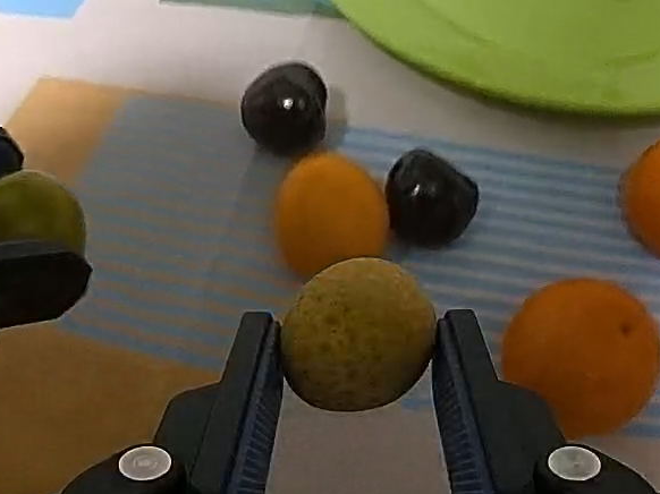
From which side should air be blown at the green plate at (526,17) to move it away from the photo's middle, right or left?
Answer: left
Does a rightward nudge carry the green plate at (526,17) toward the centre or away from the centre of the image?
Answer: away from the centre
